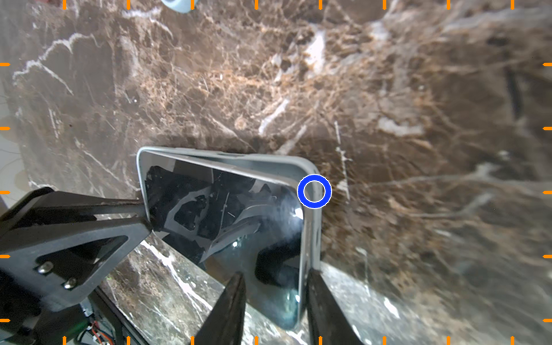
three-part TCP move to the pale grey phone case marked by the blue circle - 0.02 meters right, 0.04 meters up, 0.01 meters forward
